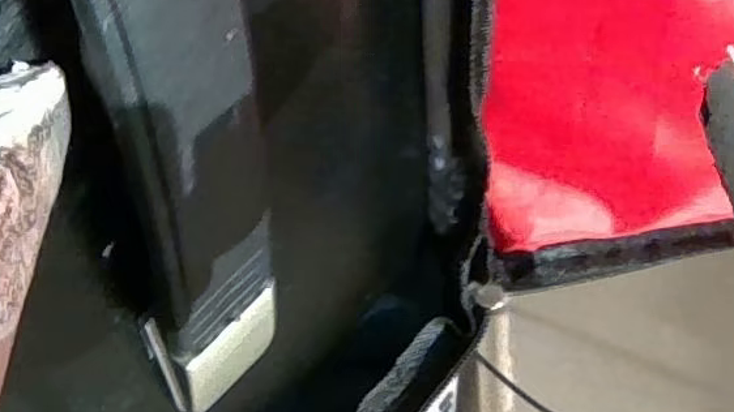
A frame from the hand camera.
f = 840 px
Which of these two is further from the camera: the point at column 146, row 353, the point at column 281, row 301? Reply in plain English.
Of the point at column 146, row 353 and the point at column 281, row 301, the camera is farther from the point at column 281, row 301.

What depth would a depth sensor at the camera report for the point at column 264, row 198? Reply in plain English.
In this image, the depth of the point at column 264, row 198 is roughly 171 mm.

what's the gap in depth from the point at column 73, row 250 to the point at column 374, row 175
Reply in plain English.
The depth gap between the point at column 73, row 250 and the farther point at column 374, row 175 is 74 mm.

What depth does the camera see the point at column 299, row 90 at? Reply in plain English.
The camera depth at the point at column 299, row 90 is 170 mm.

